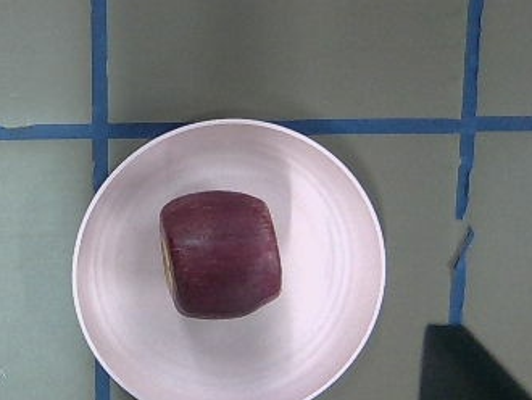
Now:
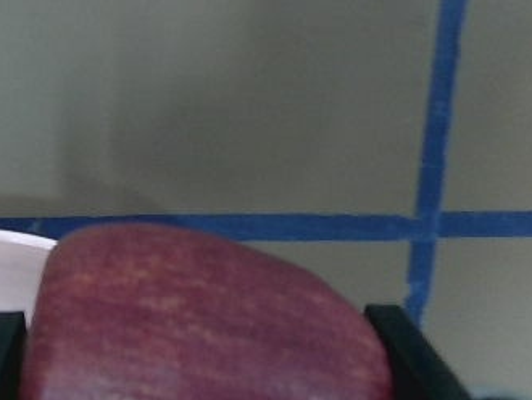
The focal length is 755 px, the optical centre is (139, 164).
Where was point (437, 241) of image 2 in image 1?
[476, 133]
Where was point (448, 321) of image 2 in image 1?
[484, 179]
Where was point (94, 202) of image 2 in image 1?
[288, 113]
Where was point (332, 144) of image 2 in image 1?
[414, 80]
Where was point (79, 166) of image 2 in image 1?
[280, 94]
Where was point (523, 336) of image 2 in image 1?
[529, 189]
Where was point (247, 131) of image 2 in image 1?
[368, 73]
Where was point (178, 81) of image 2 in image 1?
[331, 48]
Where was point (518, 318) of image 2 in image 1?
[526, 178]
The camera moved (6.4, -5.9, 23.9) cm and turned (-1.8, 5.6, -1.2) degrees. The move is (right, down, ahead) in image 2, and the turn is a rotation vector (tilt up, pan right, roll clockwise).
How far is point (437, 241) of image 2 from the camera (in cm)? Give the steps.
Same point in image 1: (476, 133)
Lens distortion: small
Without the rotation = (476, 133) rotated by (1.8, -5.6, 1.2) degrees = (392, 117)
Shift in y = 117 - 241 = -124 px
Pixels from centre = 117 - 164 = -47 px
Depth = (focal length × move down - pixels from centre × move ahead) / shift = (755 × (-5.9) - (-47) × 23.9) / (-124) = (-4454.5 - (-1123.3)) / (-124) = -3331.2 / (-124) = 26.9 cm
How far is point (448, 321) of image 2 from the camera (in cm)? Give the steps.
Same point in image 1: (484, 179)
Lens distortion: small
Without the rotation = (484, 179) rotated by (1.8, -5.6, 1.2) degrees = (398, 161)
Shift in y = 161 - 321 = -160 px
Pixels from centre = 161 - 164 = -3 px
Depth = (focal length × move down - pixels from centre × move ahead) / shift = (755 × (-5.9) - (-3) × 23.9) / (-160) = (-4454.5 - (-71.7)) / (-160) = -4382.8 / (-160) = 27.4 cm
